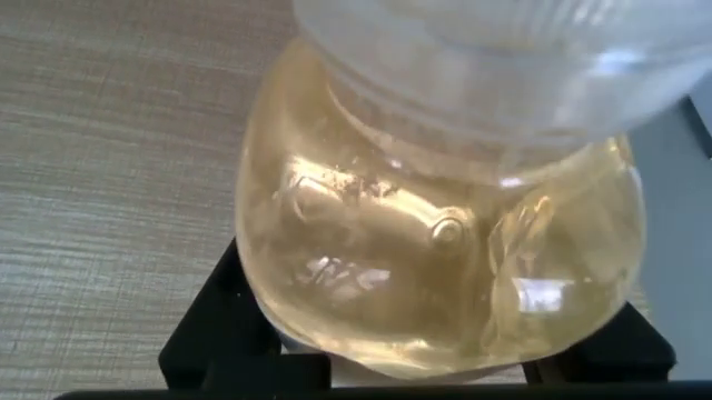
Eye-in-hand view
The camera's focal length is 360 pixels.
Question: Depth reading at pixel (97, 38)?
Answer: Approximately 8.4 in

Question: What's the length of the vector from pixel (104, 122) to pixel (131, 289)?
Answer: Approximately 3.7 in

Question: How far is pixel (42, 139) from where the picture was taken?
Answer: Approximately 7.2 in

Question: So how much further back is pixel (251, 40) than pixel (100, 319), then?
Answer: Approximately 3.3 in

Question: Of pixel (42, 265) and pixel (104, 122), which lies nearer to the camera?
Answer: Pixel (42, 265)

Question: How far is pixel (131, 289) from me, looking through this camera?
Answer: Approximately 6.5 in

